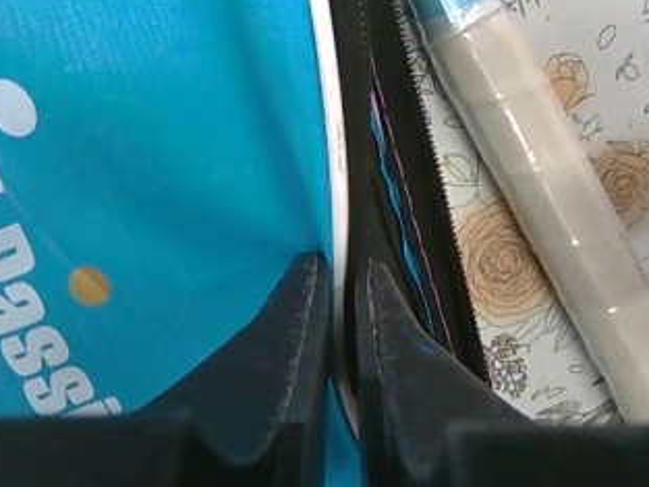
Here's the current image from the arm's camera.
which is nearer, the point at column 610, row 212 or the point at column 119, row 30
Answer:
The point at column 119, row 30
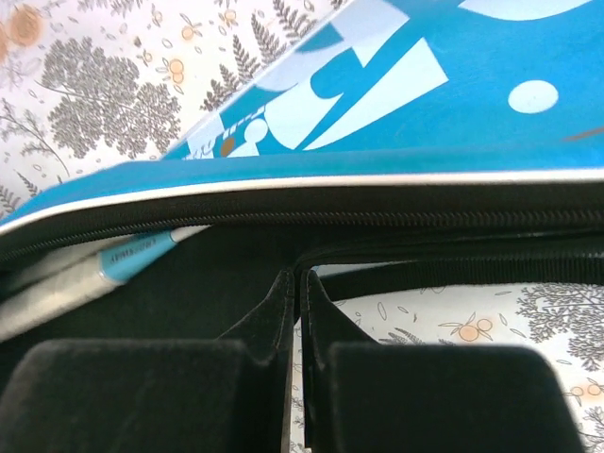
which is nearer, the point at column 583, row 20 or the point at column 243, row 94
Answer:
The point at column 583, row 20
